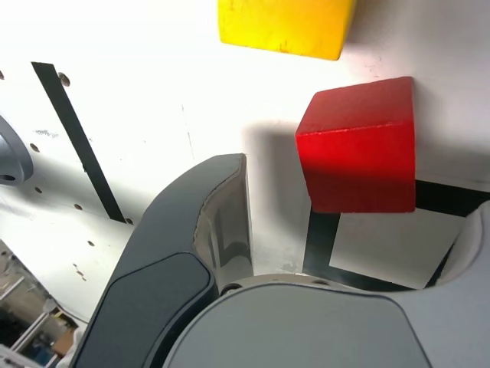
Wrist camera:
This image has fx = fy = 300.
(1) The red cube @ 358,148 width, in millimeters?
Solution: Around 40 mm.
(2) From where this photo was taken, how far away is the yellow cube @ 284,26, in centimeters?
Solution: Around 8.9 cm.
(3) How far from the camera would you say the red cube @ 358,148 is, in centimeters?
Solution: Around 10.6 cm.
